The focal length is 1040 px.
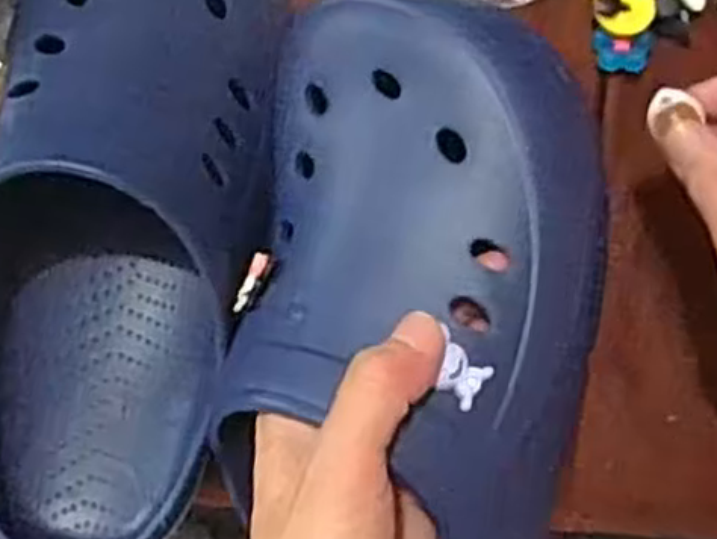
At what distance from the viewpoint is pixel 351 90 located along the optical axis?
34.5 cm

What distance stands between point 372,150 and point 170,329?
0.364ft

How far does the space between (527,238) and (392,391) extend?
7.1 cm

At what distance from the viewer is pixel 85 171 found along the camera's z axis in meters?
0.343

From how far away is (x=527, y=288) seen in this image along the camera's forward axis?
0.321 m

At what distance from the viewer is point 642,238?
1.376 feet

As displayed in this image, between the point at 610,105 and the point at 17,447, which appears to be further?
the point at 610,105

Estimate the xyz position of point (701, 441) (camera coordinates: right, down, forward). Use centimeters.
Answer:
(13.7, 6.9, 41.4)

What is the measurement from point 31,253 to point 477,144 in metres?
0.178

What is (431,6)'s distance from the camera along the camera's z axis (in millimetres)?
340

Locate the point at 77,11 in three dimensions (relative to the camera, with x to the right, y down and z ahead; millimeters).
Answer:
(-99, -91, 366)

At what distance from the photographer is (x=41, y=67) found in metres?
0.357

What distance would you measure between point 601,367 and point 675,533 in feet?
0.239

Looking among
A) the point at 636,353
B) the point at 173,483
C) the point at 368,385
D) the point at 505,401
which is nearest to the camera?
the point at 368,385

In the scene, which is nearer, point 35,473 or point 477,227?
point 477,227

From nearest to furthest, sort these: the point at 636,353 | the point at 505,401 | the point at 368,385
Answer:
1. the point at 368,385
2. the point at 505,401
3. the point at 636,353

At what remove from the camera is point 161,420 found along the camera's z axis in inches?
15.28

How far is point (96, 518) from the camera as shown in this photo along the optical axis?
383mm

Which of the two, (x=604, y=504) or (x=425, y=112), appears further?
(x=604, y=504)

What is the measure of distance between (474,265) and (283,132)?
0.085 meters

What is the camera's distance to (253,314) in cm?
34.4

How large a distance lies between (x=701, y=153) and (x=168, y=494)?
22.1 cm

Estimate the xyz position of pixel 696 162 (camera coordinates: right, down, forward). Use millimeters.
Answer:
(115, -36, 348)
